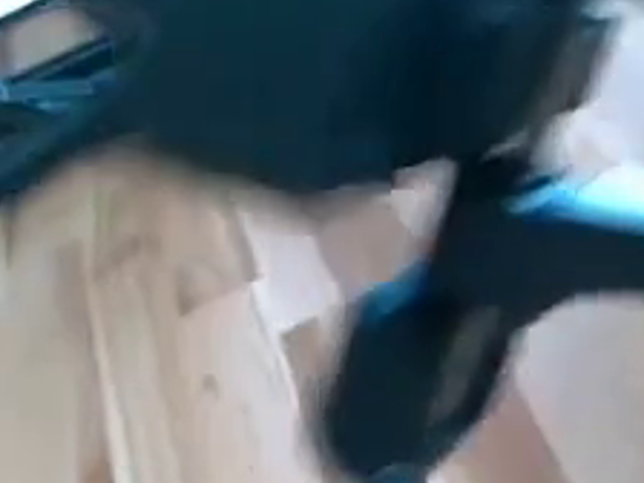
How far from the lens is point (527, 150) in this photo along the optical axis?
186 millimetres

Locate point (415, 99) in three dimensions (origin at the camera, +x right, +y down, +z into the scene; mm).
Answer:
(17, -25, 168)

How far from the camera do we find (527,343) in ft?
1.267

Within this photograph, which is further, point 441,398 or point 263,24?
point 441,398

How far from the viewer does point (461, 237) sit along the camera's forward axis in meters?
0.192

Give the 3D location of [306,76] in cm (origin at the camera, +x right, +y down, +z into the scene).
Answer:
(-0.1, -2.6, 15.7)

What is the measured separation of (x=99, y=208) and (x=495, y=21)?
1.426ft

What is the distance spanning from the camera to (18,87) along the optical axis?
61.5 cm

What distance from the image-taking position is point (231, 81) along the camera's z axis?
0.533 ft

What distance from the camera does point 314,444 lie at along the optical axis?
398mm

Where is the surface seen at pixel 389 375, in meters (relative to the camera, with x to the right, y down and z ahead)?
(0.015, 0.029, 0.206)

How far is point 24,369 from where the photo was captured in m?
0.503

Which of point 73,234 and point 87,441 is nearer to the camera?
point 87,441

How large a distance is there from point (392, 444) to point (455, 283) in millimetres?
41

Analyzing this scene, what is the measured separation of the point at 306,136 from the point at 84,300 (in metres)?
0.382

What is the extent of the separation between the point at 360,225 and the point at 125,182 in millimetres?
165

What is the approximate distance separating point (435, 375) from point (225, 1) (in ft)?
0.287

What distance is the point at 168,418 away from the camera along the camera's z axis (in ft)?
1.452

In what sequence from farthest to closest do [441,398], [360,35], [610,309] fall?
[610,309] → [441,398] → [360,35]

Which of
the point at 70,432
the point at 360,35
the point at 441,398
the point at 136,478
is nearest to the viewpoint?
the point at 360,35

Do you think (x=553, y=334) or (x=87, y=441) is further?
(x=87, y=441)

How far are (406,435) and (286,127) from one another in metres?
0.080

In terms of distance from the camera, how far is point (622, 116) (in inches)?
17.84
